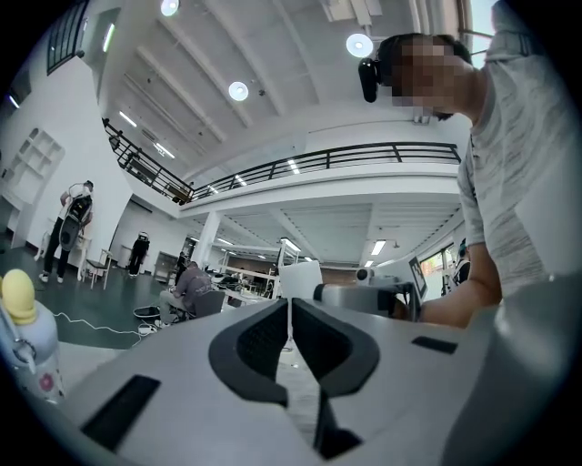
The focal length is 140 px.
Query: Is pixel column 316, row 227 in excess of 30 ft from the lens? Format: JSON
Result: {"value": false}
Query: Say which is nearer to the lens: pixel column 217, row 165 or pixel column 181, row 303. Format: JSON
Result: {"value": "pixel column 181, row 303"}
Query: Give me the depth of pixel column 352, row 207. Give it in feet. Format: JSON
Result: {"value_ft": 8.3}
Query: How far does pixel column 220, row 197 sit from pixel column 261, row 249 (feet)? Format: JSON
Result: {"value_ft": 5.8}
